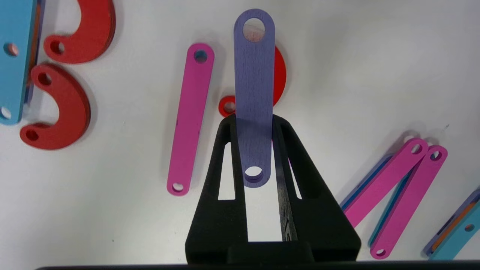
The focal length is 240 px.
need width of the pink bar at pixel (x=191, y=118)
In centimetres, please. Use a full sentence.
The pink bar at pixel (x=191, y=118) has a width of 2 cm.
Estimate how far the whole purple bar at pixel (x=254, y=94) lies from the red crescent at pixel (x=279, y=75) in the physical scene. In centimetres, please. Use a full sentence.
The straight-line distance between the red crescent at pixel (x=279, y=75) and the whole purple bar at pixel (x=254, y=94) is 7 cm.
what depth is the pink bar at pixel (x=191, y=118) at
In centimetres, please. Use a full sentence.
The pink bar at pixel (x=191, y=118) sits 19 cm from the camera.
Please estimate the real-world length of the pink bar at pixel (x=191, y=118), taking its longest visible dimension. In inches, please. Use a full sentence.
The estimate for the length of the pink bar at pixel (x=191, y=118) is 5 in.
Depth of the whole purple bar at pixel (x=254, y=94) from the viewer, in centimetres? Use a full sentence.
The distance from the camera to the whole purple bar at pixel (x=254, y=94) is 12 cm.
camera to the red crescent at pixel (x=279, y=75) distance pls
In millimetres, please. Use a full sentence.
The red crescent at pixel (x=279, y=75) appears at a camera distance of 187 mm.
